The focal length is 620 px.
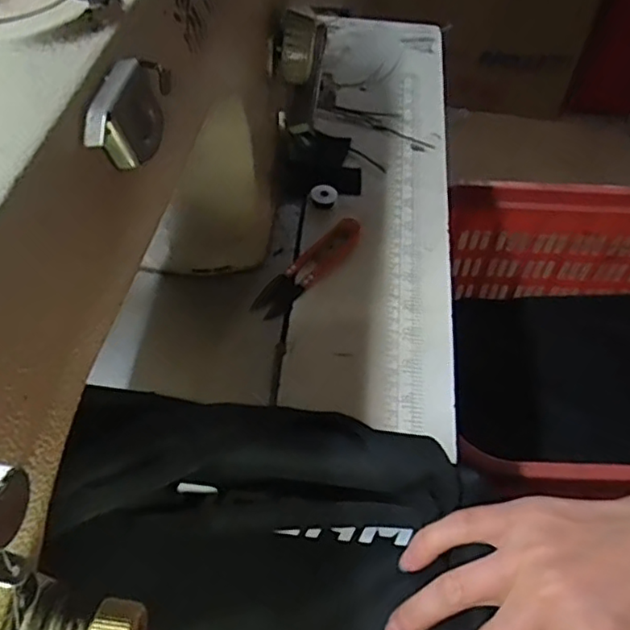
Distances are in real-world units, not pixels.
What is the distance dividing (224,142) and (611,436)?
736 mm

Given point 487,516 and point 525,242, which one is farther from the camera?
point 525,242

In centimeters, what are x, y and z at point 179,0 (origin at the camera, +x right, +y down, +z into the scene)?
(-5.1, -11.8, 23.0)

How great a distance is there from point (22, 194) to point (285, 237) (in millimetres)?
317

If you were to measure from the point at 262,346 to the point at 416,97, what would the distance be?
0.30m

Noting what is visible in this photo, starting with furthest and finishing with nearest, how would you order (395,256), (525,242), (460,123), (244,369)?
(460,123) > (525,242) > (395,256) > (244,369)

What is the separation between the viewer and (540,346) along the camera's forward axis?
3.006 ft

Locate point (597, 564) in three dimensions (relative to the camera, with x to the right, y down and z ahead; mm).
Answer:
(116, 103, 254)

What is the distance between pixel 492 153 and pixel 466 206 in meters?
0.69

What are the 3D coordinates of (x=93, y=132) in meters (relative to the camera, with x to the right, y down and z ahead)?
(-0.060, -0.050, 0.168)

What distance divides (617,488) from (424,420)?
0.33 m

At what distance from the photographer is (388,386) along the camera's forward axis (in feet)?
1.27

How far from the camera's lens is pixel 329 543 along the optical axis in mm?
323

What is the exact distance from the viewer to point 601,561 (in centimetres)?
25.5

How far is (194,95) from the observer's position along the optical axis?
0.24 meters

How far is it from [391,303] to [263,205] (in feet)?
0.36

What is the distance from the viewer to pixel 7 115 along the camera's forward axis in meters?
0.15

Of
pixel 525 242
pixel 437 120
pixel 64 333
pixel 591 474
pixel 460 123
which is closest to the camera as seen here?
pixel 64 333

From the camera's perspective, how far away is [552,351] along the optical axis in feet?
3.00

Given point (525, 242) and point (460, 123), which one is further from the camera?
point (460, 123)

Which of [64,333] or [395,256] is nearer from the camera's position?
[64,333]

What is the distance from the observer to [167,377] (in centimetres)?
38.0

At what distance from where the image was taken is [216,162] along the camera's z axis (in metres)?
0.34
